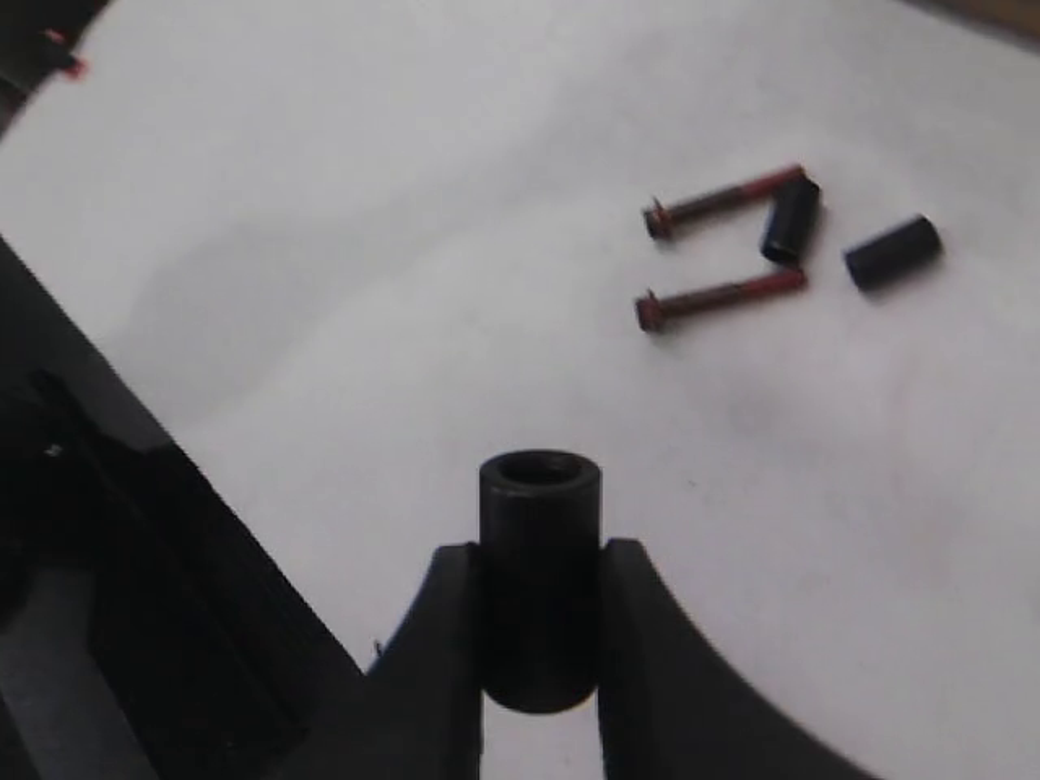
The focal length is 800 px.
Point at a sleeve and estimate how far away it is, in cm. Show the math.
Location: (540, 502)
Edges: (541, 449), (541, 712)
Span in pixels = 712 - 449 = 263 px
True span ≈ 3.7 cm
Depth = focal length · true span / span in pixels = 800 · 3.7 / 263 = 11.3 cm
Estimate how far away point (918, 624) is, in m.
0.293
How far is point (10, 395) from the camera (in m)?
0.505
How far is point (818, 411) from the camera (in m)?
0.333
